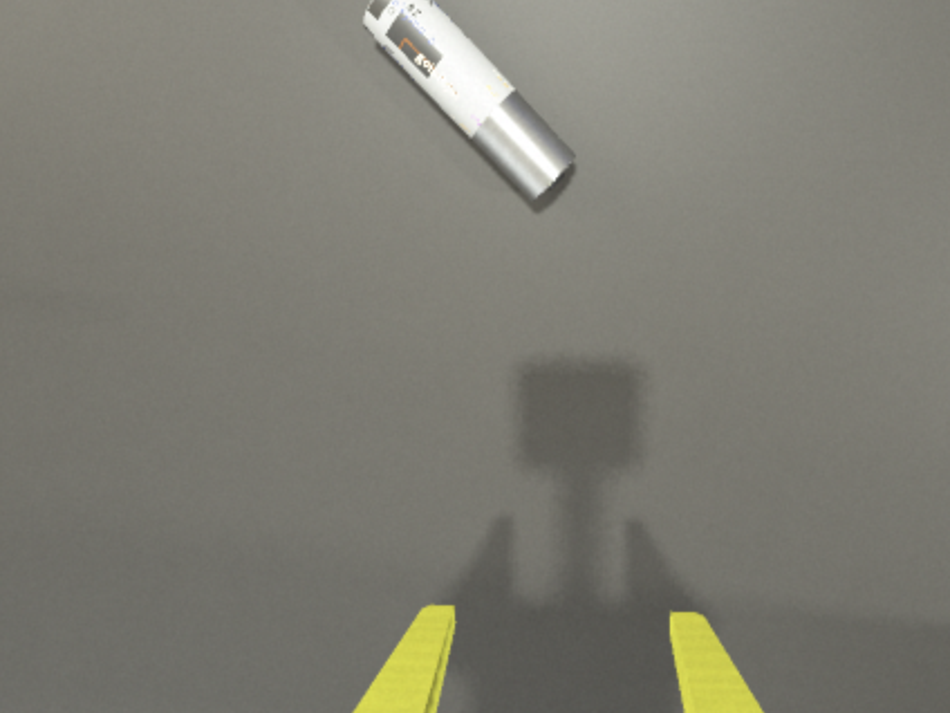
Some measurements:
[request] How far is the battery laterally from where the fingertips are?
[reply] My estimate is 28 mm to the left.
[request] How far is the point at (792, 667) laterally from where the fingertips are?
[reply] My estimate is 95 mm to the right.
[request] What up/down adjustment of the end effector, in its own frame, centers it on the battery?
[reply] Offset is 94 mm up.
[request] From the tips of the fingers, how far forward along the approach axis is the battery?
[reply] About 97 mm.
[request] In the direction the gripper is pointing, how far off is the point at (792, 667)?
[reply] I'd say 114 mm.
